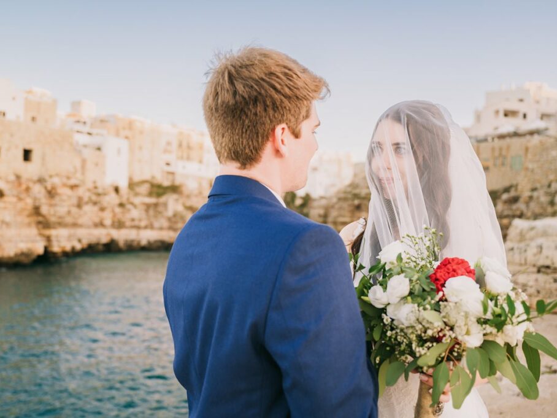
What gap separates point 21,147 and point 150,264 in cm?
1563

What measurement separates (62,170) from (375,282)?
150ft

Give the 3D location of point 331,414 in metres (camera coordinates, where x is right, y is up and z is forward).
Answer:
(0.16, -0.63, 1.36)

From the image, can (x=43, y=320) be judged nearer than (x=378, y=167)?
No

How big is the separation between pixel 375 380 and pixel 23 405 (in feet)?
40.2

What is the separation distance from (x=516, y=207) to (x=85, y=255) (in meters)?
38.0

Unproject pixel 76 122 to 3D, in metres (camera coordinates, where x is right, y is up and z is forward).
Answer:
(-26.78, 11.46, 57.25)

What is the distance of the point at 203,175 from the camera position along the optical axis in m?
65.8

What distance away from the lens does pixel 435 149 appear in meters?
3.02

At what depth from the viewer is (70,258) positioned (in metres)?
40.8

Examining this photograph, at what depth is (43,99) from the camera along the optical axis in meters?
46.6

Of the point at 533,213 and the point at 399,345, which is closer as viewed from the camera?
the point at 399,345

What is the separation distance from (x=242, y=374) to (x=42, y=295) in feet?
91.3

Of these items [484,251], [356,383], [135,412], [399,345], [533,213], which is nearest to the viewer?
[356,383]

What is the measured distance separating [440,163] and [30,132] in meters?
44.5

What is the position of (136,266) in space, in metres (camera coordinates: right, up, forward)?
(-12.76, -5.12, 39.00)

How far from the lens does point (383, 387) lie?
1955 millimetres

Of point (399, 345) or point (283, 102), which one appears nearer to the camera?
point (283, 102)

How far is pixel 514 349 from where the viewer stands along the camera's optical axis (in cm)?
192

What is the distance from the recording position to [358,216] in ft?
129

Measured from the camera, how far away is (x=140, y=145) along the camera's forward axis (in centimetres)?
5616

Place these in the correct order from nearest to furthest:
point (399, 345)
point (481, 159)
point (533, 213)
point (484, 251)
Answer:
1. point (399, 345)
2. point (484, 251)
3. point (533, 213)
4. point (481, 159)

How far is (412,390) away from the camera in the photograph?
8.21 ft
